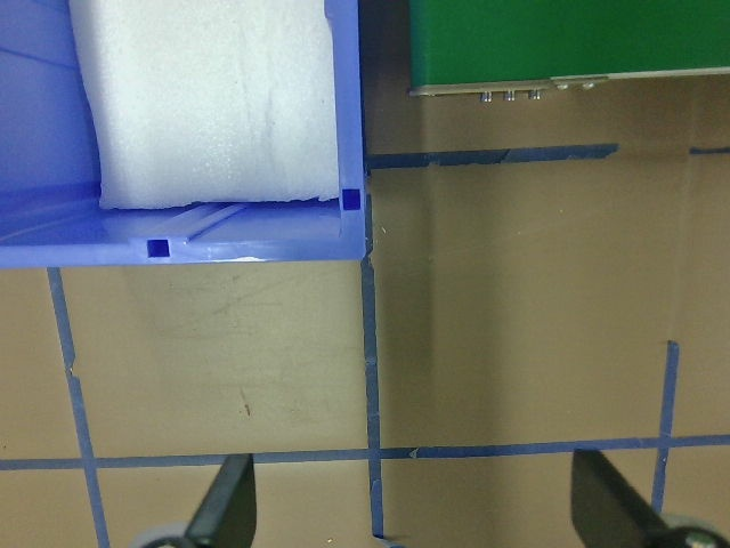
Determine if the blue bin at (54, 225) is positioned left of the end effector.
yes
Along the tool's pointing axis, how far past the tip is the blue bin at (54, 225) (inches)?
6.2 inches
